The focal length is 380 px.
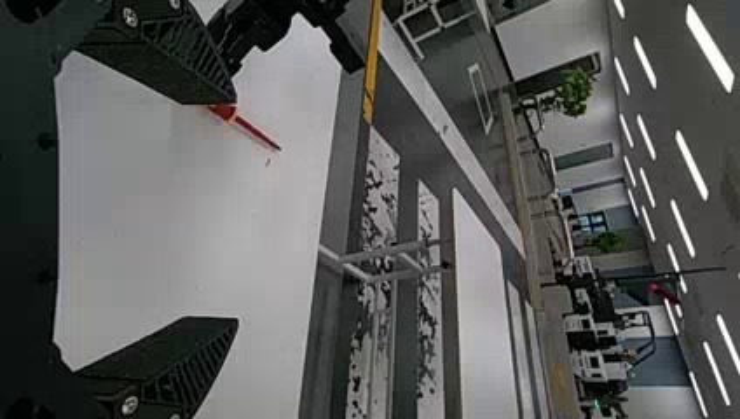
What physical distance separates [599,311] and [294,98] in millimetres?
9569

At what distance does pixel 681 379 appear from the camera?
29.024 ft

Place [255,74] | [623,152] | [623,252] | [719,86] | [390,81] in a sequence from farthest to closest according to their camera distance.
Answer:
[623,252] > [623,152] > [719,86] > [390,81] > [255,74]

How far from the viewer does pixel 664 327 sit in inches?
355.28

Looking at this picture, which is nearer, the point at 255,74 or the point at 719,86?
the point at 255,74

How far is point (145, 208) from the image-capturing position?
1.373 feet

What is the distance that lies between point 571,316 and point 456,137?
5512 millimetres

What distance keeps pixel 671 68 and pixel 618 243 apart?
17.504 ft

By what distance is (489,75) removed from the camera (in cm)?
745.1

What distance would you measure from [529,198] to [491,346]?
20.854 ft

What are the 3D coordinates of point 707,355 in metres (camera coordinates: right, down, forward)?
(6.444, 2.867, 7.315)

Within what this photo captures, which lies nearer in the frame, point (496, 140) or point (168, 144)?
point (168, 144)

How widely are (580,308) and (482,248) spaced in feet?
24.821

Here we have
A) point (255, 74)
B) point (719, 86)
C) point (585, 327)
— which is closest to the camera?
point (255, 74)

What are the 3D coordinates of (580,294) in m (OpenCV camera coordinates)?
(4.101, 1.734, 7.566)

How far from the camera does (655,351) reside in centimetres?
911.2

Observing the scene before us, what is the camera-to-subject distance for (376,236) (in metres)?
2.325

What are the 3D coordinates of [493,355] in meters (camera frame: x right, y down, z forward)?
(0.418, 0.527, 1.348)

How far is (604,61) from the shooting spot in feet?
27.076

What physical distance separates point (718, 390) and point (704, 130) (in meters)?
5.569

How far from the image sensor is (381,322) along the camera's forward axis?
83.93 inches

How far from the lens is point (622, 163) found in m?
8.985

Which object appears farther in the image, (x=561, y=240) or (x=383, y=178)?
(x=561, y=240)
